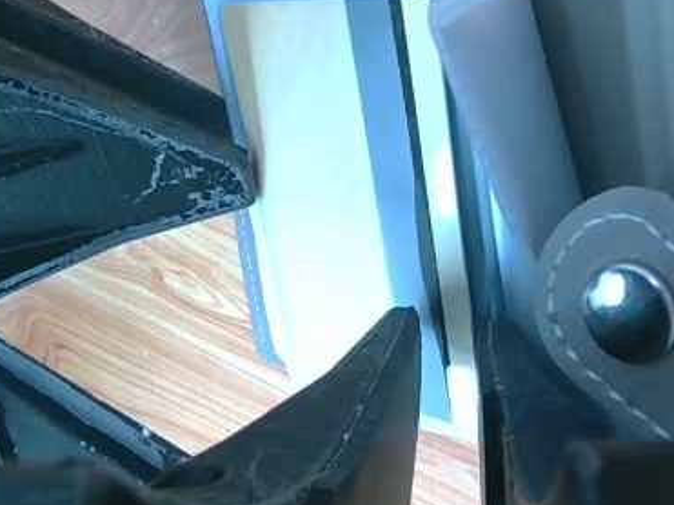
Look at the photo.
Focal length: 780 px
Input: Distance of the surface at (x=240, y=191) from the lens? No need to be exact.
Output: About 17 cm.
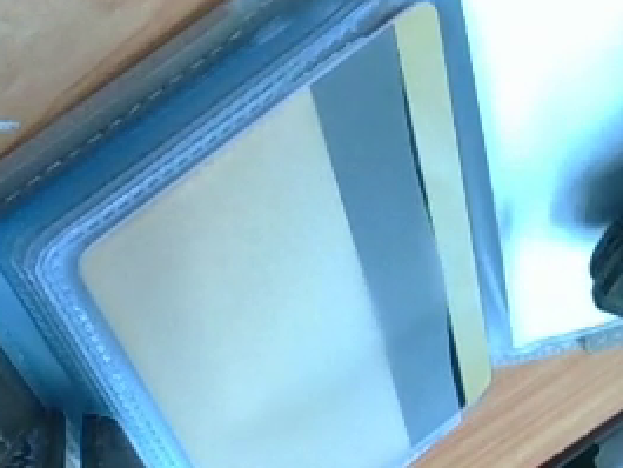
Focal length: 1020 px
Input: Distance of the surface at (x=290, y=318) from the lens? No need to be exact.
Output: About 15 cm.
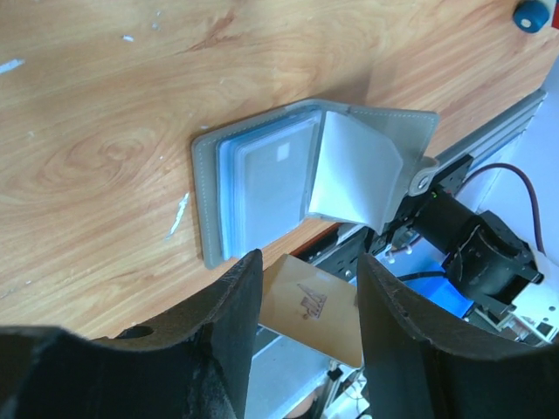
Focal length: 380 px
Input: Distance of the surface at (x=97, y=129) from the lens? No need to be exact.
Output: About 16 cm.
